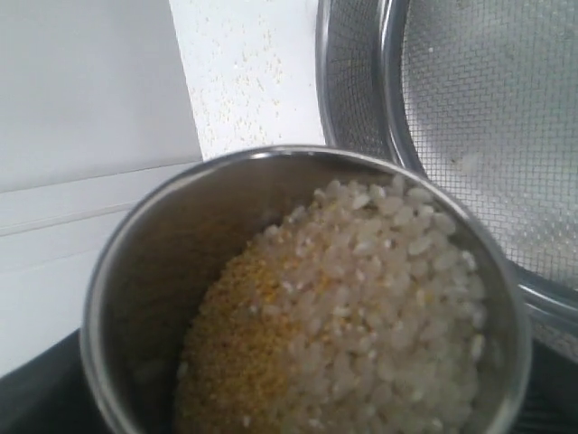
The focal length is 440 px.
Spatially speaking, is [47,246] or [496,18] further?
[47,246]

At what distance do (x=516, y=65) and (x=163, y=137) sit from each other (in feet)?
2.425

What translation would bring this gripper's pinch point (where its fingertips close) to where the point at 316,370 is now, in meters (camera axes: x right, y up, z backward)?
(0.003, 0.002, 0.043)

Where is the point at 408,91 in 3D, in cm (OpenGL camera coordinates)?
(6.0, 5.2, -22.2)

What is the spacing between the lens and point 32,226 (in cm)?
70.6

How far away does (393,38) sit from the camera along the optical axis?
0.705 ft

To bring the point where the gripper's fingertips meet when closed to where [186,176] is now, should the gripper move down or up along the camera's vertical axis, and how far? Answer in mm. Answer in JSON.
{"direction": "up", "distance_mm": 36}

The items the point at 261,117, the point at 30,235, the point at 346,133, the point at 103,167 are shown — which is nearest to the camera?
the point at 346,133

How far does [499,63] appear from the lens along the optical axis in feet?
0.612

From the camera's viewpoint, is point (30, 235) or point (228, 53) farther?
point (30, 235)

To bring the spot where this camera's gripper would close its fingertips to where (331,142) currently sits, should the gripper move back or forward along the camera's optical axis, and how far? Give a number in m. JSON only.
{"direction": "forward", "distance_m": 0.083}

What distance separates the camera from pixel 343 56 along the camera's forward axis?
0.207 m

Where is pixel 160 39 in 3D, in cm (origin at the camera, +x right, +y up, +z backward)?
(-23.8, 29.4, -83.5)

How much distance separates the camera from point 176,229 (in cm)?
9.9

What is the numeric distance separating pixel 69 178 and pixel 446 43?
69.3 centimetres

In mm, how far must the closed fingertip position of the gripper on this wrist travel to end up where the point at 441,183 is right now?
132

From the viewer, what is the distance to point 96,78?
769 mm

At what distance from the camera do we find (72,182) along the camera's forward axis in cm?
74.4

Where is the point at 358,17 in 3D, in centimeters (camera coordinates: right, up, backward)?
(3.2, 8.2, -20.5)

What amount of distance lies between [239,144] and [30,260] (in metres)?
0.504

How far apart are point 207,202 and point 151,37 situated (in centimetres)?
81.3

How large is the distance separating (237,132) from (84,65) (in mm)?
515

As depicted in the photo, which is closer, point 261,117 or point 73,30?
point 261,117

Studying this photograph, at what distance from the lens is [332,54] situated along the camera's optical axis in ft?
0.663

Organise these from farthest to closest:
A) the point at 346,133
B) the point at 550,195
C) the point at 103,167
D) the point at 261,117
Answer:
the point at 103,167 → the point at 261,117 → the point at 346,133 → the point at 550,195

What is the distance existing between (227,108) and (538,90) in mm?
256

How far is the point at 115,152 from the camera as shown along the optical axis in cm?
78.8
